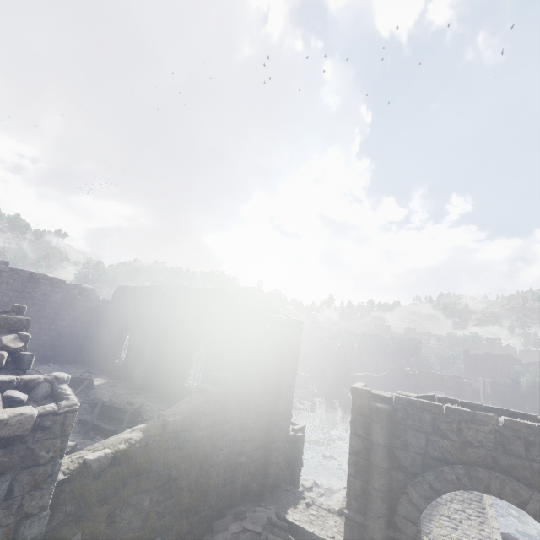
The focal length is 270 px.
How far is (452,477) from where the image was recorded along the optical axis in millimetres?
7707

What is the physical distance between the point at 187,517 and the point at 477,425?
9016mm

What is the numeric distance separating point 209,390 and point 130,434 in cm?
263

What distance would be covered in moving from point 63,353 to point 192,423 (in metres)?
20.0

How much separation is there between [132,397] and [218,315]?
21.8 feet

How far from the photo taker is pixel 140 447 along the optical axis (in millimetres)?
7148

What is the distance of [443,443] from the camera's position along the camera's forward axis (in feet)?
26.5

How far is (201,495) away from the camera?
8.67 m

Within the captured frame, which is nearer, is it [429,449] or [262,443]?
[429,449]

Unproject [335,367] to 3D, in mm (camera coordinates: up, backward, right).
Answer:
(-15723, -43562, 10550)

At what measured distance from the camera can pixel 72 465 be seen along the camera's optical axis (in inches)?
235

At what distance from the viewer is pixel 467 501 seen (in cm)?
1575

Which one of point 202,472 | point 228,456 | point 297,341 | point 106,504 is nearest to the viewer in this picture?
point 106,504

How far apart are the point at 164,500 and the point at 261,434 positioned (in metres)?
4.64

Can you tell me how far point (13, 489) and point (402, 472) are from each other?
31.7 ft

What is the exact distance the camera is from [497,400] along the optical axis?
4225 centimetres

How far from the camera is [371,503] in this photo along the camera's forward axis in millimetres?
8305

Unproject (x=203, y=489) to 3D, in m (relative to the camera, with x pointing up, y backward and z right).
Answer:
(-7.15, -8.78, -2.15)

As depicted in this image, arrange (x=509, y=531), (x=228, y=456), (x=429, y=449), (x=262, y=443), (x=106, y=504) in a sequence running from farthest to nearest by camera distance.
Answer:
(x=509, y=531) > (x=262, y=443) > (x=228, y=456) > (x=429, y=449) > (x=106, y=504)

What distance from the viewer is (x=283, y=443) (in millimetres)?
12344

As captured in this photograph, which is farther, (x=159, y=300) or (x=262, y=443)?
(x=159, y=300)

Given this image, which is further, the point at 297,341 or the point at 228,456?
the point at 297,341

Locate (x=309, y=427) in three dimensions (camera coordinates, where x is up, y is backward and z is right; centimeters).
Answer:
(-1829, -3139, 456)
